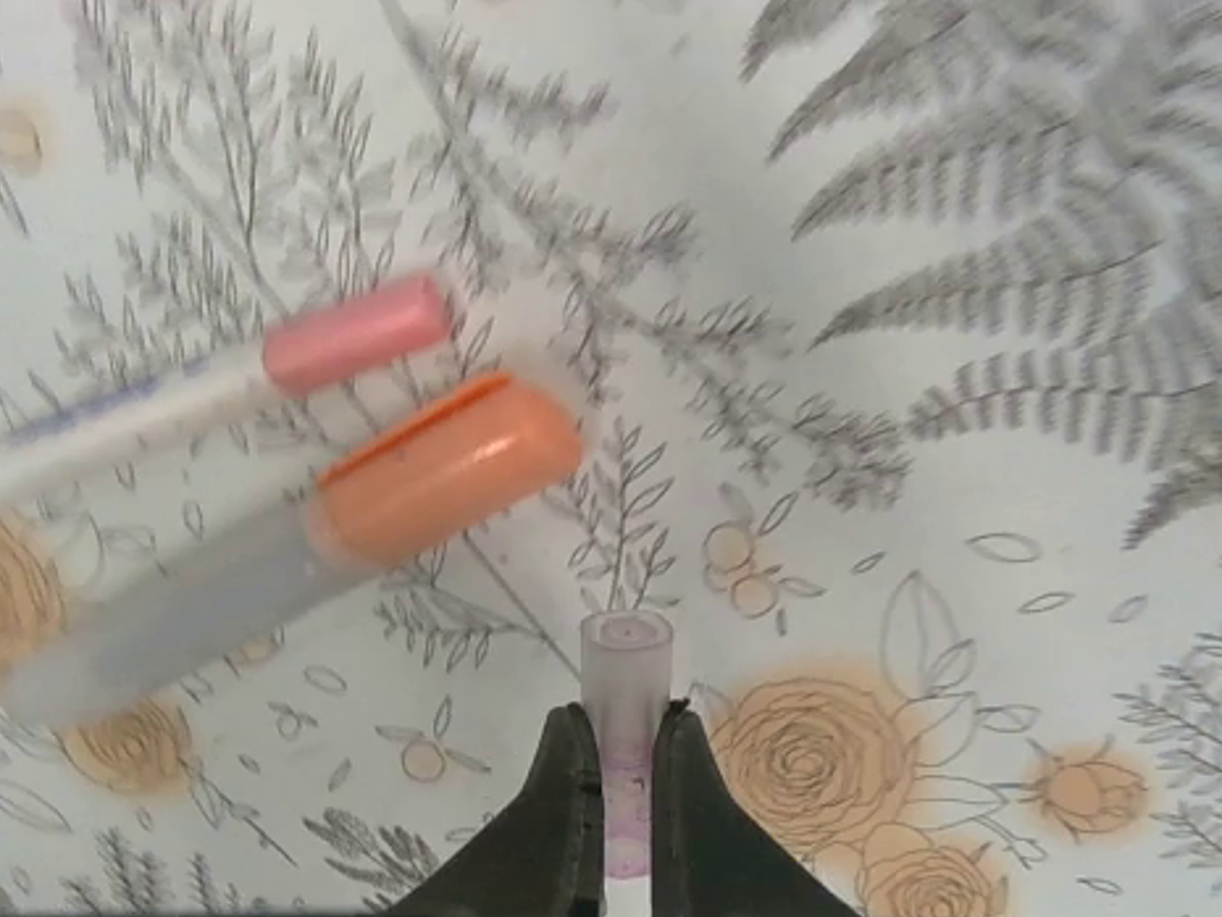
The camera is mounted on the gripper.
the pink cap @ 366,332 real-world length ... 32 millimetres
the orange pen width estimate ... 18 millimetres
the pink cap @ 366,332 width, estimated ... 11 millimetres
